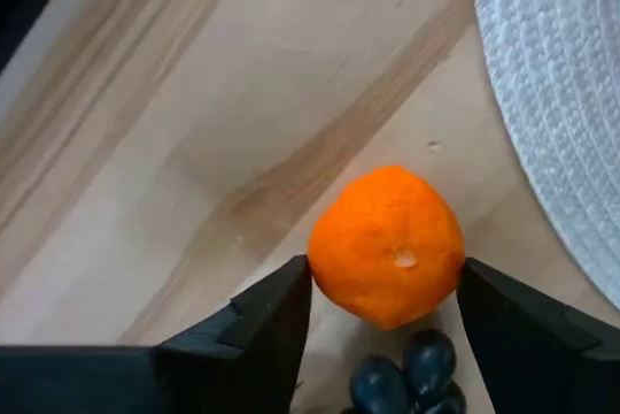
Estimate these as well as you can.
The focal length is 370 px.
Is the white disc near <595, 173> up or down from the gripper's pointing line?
For pointing at the white disc near <595, 173>, the required vertical shift in gripper coordinates is up.
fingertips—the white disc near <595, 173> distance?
2.8 in.
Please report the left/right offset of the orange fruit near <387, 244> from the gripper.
0.1 in to the left to line up with the orange fruit near <387, 244>.
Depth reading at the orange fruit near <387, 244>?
3.8 in or so.
